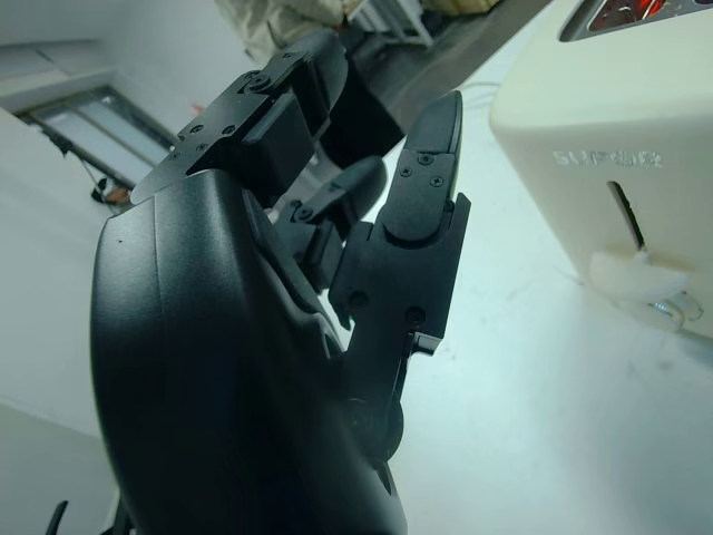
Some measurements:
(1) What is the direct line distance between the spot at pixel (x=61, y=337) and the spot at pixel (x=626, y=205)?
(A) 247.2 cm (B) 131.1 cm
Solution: A
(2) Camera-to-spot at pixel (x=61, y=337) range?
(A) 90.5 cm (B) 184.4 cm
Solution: B
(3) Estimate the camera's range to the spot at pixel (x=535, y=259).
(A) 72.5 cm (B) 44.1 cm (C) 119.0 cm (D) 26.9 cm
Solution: D
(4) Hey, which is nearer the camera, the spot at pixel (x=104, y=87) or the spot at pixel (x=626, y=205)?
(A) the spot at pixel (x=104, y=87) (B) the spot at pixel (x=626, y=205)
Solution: B
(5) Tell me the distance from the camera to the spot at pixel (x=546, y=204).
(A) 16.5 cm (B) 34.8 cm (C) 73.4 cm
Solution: A
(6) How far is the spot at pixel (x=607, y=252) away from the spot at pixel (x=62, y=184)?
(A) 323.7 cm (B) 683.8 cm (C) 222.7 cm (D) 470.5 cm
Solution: A
